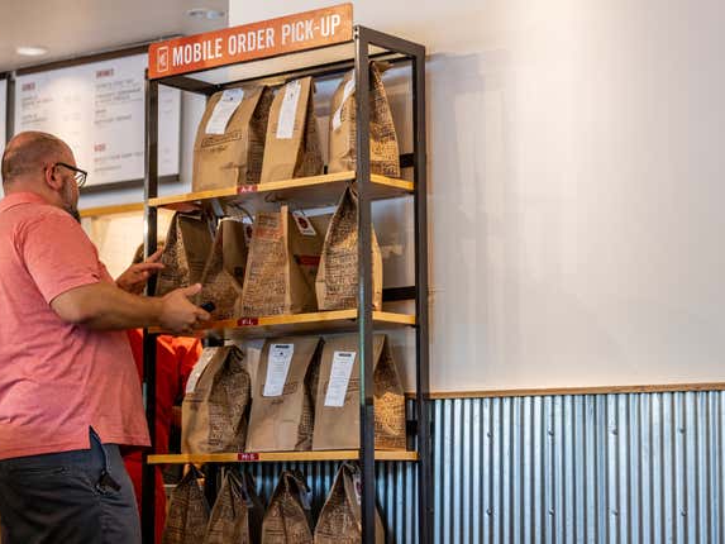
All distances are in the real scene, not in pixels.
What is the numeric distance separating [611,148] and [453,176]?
0.50 metres

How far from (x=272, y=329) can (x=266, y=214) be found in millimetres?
346

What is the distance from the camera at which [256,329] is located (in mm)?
3673

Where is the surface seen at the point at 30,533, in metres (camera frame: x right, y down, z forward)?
(-0.81, 0.64, 2.99)

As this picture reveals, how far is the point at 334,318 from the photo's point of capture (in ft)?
11.0

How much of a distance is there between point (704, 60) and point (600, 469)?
3.66ft

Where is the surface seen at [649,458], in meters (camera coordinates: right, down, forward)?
(0.75, 0.49, 3.18)

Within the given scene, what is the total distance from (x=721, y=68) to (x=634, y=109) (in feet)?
0.83

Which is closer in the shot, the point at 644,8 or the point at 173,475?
the point at 644,8

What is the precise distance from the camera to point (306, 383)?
3649 millimetres

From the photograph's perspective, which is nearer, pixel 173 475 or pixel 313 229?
pixel 313 229

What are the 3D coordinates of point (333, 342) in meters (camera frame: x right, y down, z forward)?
(-0.09, 0.21, 3.64)

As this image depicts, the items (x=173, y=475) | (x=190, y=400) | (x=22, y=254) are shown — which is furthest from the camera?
(x=173, y=475)

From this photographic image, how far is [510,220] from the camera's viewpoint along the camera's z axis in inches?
138

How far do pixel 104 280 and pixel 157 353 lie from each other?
36.1 inches

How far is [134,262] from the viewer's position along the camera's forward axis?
402cm

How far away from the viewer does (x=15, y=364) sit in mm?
3066

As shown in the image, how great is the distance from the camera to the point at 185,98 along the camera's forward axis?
6.18 metres

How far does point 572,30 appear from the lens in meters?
3.45

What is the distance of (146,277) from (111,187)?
9.25ft

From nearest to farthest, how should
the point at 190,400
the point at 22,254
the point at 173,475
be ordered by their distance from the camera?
the point at 22,254, the point at 190,400, the point at 173,475

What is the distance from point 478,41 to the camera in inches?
143

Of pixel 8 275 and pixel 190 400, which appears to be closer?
pixel 8 275
